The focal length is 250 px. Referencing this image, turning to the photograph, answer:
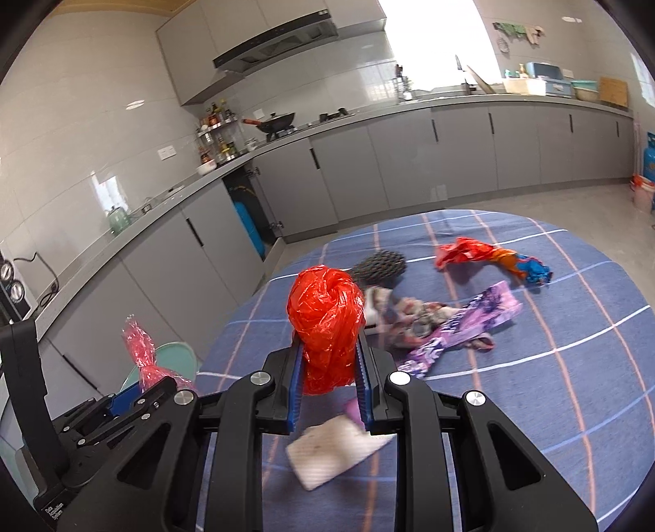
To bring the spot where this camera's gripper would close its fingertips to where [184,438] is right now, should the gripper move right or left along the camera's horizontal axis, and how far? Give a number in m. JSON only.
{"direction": "left", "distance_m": 0.040}

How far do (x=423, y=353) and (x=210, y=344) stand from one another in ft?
3.502

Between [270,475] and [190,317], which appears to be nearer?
[270,475]

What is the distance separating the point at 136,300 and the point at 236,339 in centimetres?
66.5

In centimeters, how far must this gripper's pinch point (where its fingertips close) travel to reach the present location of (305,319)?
2.8

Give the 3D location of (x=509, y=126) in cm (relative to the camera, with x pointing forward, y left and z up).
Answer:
(117.8, -124.2, 97.8)

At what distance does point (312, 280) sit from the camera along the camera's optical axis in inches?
4.81

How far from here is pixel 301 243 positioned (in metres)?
1.928

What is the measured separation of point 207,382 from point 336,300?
0.251 metres

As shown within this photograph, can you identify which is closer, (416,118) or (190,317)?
(190,317)

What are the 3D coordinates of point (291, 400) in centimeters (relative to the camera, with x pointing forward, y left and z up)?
(7.2, 1.2, -4.1)

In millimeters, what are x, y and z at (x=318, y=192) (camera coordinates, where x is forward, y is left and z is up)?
(1716, 67, 539)

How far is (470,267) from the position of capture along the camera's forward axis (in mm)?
297

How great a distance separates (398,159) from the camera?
4.925 feet

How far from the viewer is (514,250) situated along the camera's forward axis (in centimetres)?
27.9

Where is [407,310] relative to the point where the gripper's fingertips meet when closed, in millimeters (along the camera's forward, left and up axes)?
(91, -72, -1)

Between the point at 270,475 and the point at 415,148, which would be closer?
the point at 270,475

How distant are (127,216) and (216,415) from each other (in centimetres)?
150.6

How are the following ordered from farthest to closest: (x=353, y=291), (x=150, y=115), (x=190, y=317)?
(x=150, y=115), (x=190, y=317), (x=353, y=291)

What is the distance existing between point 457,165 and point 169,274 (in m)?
1.773

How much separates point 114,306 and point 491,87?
7.941ft

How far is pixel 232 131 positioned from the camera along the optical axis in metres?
1.985

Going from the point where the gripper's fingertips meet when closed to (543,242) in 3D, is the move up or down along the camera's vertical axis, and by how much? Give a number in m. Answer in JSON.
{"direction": "up", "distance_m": 0.075}

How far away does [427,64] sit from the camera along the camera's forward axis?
144.9cm

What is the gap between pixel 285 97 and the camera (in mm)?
1767

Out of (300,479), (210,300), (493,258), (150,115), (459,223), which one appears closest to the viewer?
(300,479)

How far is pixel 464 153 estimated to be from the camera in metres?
1.386
